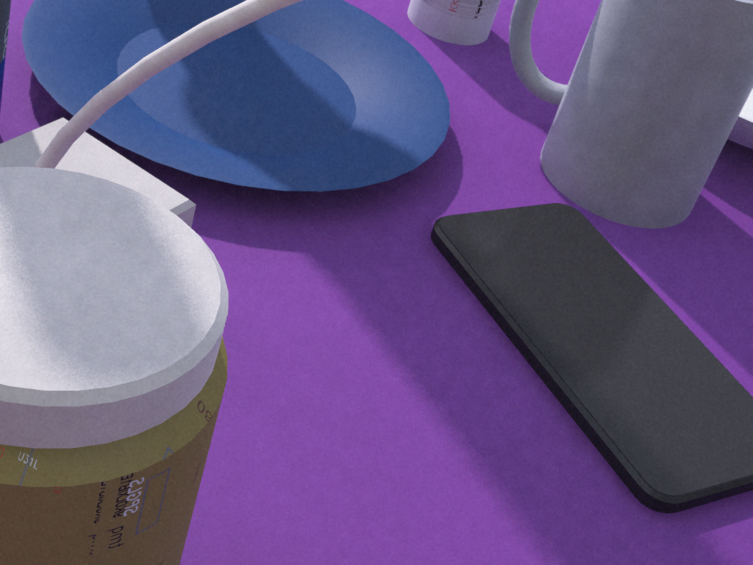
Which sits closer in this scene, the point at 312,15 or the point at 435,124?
the point at 435,124

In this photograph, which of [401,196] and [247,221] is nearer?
[247,221]

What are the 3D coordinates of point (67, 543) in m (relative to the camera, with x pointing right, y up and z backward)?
(-0.060, -0.051, -0.252)

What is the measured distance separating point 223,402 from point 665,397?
0.163 m

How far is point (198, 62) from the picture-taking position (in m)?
0.580

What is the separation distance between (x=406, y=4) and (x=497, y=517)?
357mm

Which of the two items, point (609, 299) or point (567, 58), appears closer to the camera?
point (609, 299)

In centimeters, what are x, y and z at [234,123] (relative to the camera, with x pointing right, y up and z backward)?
(-6.0, 6.7, -54.8)

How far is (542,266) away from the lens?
0.517m

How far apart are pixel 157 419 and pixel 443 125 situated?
34.2 cm

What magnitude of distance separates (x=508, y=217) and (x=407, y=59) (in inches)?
4.50

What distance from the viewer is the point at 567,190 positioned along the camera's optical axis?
57.8 centimetres

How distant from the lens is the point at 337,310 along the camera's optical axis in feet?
1.559

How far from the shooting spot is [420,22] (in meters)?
0.670

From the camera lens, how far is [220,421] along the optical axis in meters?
0.416

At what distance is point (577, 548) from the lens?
41.3cm

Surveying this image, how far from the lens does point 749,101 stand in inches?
27.47
